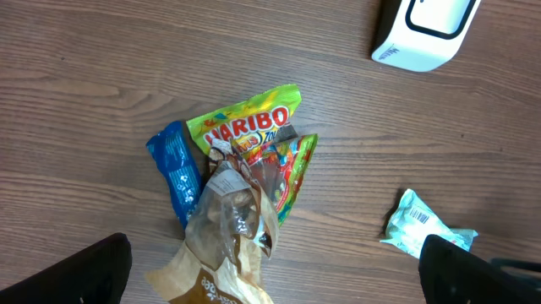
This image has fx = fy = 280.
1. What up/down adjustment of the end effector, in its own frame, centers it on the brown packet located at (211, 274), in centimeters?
15.6 cm down
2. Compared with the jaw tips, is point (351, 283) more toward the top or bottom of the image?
bottom
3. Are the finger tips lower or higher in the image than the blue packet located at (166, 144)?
lower
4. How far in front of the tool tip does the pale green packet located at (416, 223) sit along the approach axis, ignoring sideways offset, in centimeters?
~21.5 cm
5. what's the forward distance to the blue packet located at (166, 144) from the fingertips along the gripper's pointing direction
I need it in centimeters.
~20.4 cm
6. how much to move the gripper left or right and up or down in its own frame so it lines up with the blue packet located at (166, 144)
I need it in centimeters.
11.6 cm to the left; 5.3 cm down
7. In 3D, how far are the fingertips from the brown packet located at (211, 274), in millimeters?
~205 mm
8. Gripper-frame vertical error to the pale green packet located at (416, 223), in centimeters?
17.2 cm down
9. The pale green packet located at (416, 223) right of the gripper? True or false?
true
